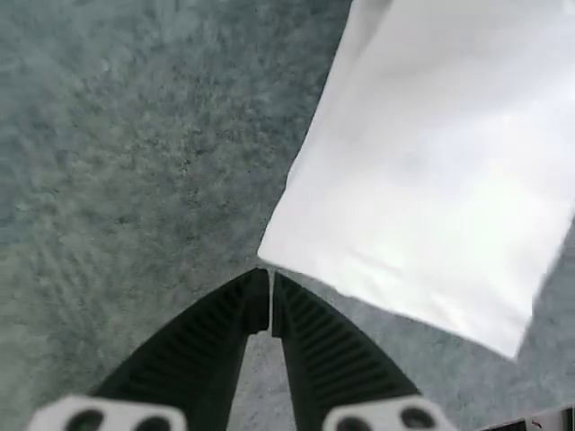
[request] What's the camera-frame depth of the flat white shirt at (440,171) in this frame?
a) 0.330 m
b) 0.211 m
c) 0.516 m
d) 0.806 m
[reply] b
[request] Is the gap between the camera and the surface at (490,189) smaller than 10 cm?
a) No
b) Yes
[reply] a
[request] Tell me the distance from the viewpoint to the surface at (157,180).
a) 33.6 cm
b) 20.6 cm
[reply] b
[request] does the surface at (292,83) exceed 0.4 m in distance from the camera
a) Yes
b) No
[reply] b
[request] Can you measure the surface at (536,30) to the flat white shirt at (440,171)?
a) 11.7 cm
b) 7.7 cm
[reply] b
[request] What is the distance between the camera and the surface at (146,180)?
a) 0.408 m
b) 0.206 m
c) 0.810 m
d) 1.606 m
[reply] b
